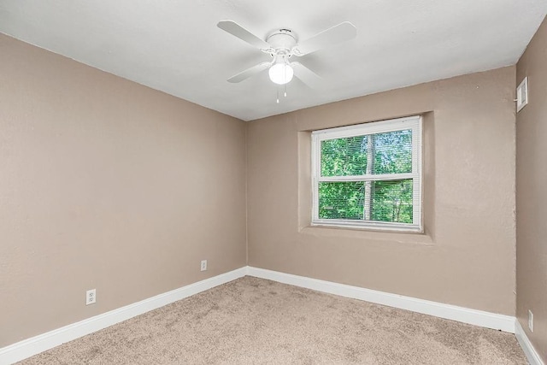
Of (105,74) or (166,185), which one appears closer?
(105,74)

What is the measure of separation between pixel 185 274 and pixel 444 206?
8.97ft

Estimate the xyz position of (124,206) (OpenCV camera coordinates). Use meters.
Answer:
(-1.36, 0.22, 2.56)

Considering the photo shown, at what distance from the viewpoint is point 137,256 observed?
2.66 m

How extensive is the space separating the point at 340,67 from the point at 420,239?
5.93ft

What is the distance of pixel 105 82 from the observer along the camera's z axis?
243 centimetres

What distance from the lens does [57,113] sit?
2.14 metres

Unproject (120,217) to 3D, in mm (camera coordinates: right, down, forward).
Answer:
(-1380, 317, 2535)

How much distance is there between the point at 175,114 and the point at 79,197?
4.19 feet

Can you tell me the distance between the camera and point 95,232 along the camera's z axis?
2.35 meters

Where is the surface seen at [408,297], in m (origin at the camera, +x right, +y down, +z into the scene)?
(1.33, 1.13, 2.77)

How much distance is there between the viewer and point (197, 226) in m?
3.28

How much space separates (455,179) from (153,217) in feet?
9.54

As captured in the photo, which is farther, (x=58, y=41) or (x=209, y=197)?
(x=209, y=197)

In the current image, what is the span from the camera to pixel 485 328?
2.36 meters

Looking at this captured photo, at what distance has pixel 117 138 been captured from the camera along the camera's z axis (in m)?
2.52

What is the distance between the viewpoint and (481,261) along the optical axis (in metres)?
2.43

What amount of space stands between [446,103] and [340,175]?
1348 mm

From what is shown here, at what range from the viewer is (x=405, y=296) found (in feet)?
9.13

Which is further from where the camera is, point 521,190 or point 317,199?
point 317,199

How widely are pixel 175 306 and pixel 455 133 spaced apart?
10.4 feet

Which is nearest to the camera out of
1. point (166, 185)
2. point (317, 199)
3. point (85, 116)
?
point (85, 116)

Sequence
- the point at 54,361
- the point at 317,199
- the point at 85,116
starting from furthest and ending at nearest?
1. the point at 317,199
2. the point at 85,116
3. the point at 54,361
